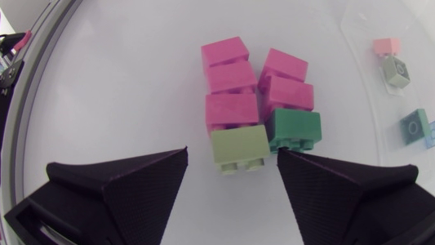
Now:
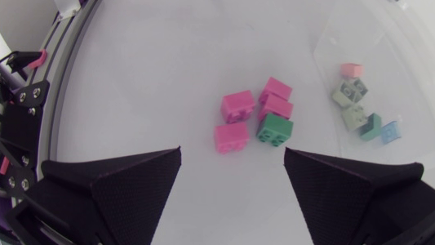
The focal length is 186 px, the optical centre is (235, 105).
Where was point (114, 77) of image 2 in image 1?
[89, 53]
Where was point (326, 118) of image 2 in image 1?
[361, 109]
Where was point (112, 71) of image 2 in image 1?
[88, 46]
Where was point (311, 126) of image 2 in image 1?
[340, 118]
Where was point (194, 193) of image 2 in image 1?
hidden
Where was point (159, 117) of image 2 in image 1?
[124, 97]
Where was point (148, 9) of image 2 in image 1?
out of view
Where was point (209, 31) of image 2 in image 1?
out of view
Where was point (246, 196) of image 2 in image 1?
[230, 222]
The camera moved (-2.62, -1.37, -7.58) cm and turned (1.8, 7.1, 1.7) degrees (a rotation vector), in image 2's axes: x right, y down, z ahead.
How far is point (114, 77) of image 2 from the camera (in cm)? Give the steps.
Same point in image 1: (89, 53)
Lens distortion: too large to triangulate
Depth ~ 21.9 cm
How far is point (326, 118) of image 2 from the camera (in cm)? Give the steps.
Same point in image 1: (361, 109)
Lens distortion: too large to triangulate
Depth ~ 24.6 cm
